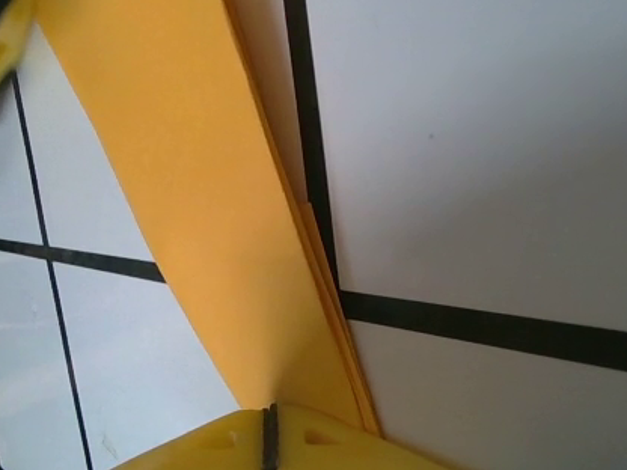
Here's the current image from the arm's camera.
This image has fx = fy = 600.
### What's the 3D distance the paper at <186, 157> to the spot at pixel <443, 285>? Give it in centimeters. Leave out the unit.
4.7

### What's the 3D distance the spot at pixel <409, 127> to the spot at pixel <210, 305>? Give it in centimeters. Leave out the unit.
4.9

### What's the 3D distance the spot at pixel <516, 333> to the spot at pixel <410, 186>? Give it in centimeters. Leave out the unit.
2.0

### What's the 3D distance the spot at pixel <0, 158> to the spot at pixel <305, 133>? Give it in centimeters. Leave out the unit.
12.1

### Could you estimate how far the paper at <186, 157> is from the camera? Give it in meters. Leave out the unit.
0.095

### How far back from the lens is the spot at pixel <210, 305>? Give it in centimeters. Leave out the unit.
10.0

